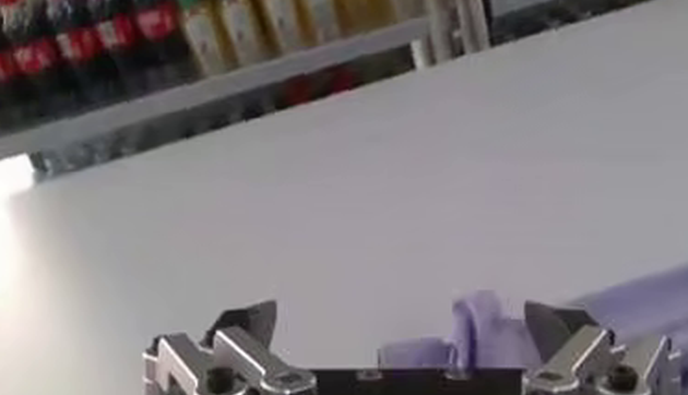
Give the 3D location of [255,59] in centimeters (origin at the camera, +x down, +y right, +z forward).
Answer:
(-24.9, -15.9, 109.4)

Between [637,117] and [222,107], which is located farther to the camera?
[222,107]

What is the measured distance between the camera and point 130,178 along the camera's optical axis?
546mm

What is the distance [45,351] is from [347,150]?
24.9cm

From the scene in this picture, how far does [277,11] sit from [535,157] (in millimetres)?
771

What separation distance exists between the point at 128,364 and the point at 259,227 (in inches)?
4.91

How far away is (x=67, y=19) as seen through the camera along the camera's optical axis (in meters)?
1.03

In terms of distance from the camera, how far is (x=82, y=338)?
0.35 m

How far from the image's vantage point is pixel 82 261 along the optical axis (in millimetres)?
435

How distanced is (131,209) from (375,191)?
7.98 inches

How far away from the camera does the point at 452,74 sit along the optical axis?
0.57 metres

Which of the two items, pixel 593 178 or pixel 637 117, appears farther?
pixel 637 117

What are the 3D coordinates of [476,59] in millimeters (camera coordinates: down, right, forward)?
(-135, 131, 590)

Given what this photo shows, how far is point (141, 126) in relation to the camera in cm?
131.3

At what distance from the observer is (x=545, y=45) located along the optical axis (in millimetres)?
579

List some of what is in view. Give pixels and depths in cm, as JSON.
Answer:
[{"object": "cloth", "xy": [482, 325], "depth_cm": 27.8}]

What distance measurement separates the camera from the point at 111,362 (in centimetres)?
32.9

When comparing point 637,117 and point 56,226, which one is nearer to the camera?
point 637,117
